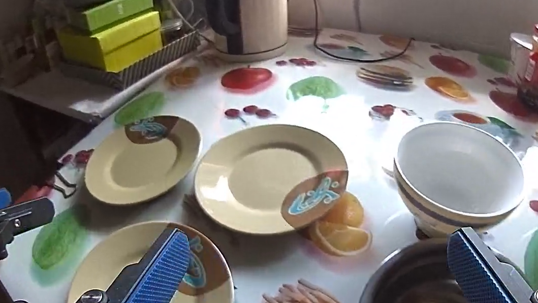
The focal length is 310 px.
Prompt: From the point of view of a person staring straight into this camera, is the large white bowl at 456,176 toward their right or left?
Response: Left

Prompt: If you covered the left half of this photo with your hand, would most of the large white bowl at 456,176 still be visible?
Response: Yes

